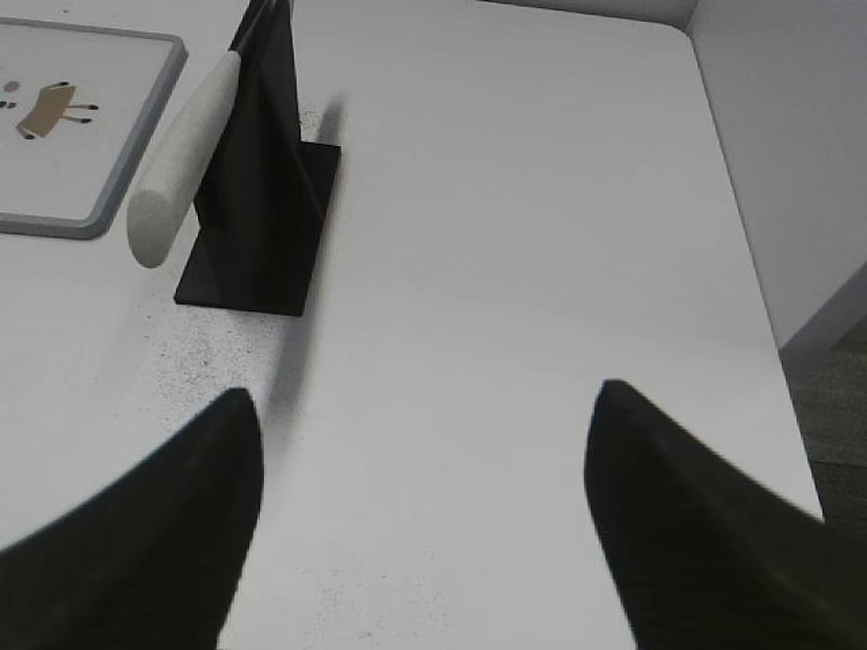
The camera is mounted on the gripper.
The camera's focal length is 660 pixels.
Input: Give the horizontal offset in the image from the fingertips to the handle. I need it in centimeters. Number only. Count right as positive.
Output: -10.0
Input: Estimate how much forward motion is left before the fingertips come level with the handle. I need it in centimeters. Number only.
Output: 15.2
